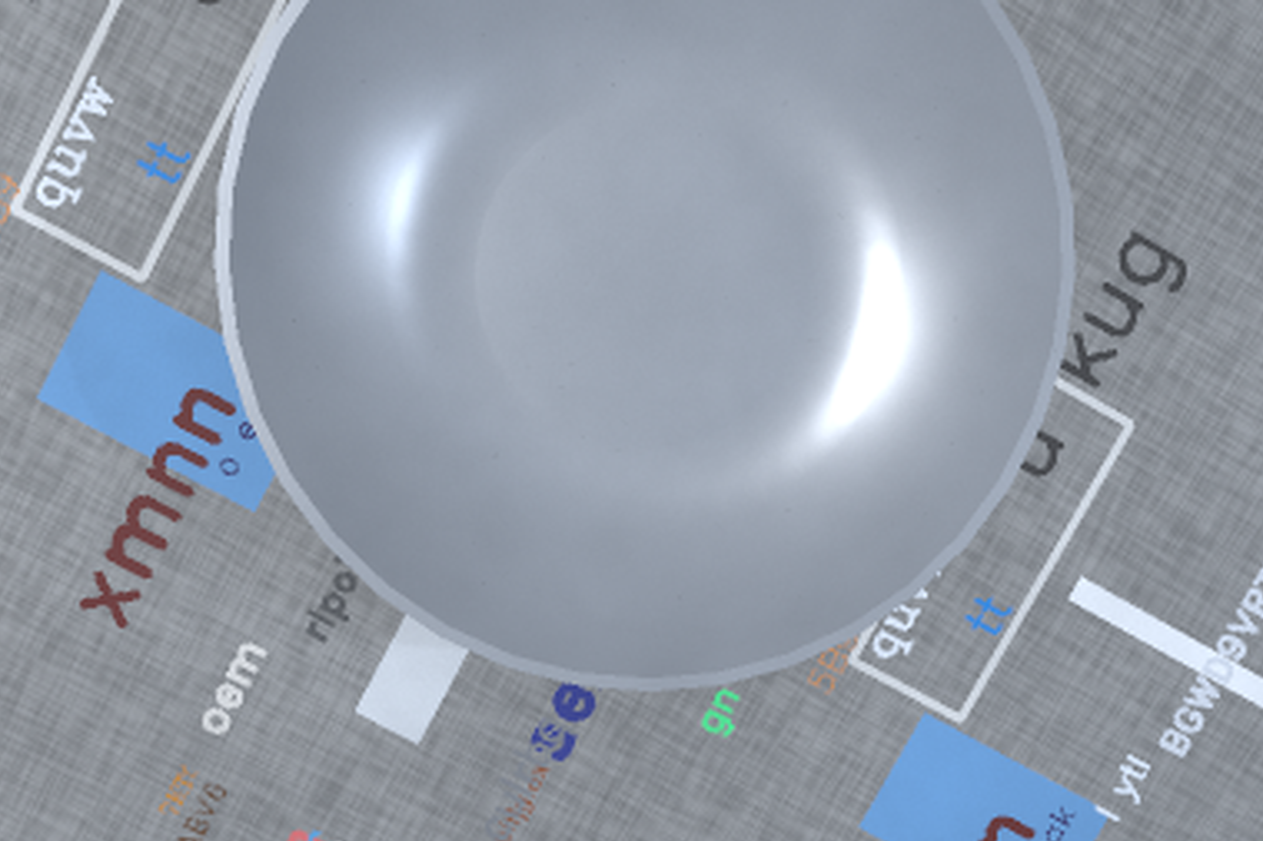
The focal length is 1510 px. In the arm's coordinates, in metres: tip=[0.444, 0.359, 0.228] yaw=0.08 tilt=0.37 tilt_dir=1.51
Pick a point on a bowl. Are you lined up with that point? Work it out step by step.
Bowl: at (646, 310)
Going straight down, the gripper lands at: (598, 644)
Gap right in the image ≈ 0.014 m
Gap up in the image ≈ 0.075 m
Image right, in the arm's axes = (cos(yaw), sin(yaw)) = (cos(0.08), sin(0.08)) = (0.997, 0.080)
Image up, in the arm's axes = (-sin(yaw), cos(yaw)) = (-0.080, 0.997)
Move = gap right × image right + gap up × image up = 0.014 × (0.997, 0.080) + 0.075 × (-0.080, 0.997) = (0.008, 0.076) m
Target = tip + move = (0.444, 0.359) + (0.008, 0.076) = (0.452, 0.435) m
Distance to move = √(0.008² + 0.076²) = 0.076 m
Lined up (within 0.02 m)? 0.076 ≥ 0.02, so no
